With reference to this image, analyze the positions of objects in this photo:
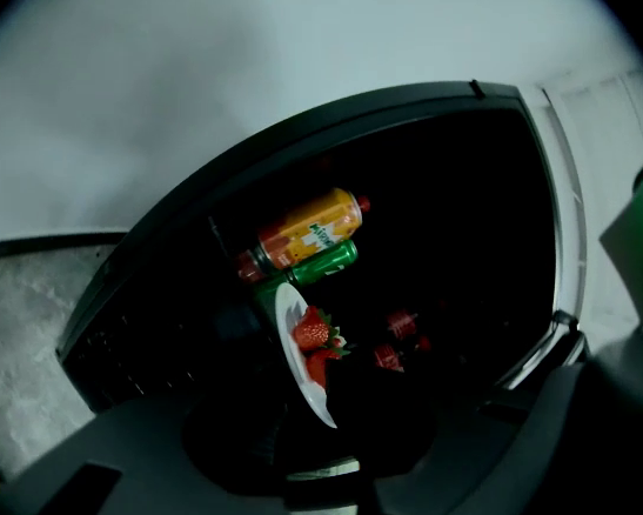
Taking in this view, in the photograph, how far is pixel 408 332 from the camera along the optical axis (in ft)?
0.925

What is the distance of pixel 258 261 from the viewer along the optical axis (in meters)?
0.187

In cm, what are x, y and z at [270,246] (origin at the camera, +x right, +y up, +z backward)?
(-5.3, 1.2, -18.0)

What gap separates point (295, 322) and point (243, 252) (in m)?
0.099

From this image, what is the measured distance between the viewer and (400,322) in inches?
11.51

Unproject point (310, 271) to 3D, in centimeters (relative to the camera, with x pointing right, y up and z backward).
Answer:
(-1.7, -2.2, -28.6)

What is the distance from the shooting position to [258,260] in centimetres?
18.7

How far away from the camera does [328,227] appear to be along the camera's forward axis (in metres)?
0.184

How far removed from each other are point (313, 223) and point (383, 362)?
22.1 cm

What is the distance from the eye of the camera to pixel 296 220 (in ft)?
0.589

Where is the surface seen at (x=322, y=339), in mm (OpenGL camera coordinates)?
(2, -71, -145)

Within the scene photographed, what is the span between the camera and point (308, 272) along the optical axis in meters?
0.286

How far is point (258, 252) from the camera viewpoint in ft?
0.600

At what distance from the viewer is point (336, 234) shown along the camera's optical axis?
191 millimetres
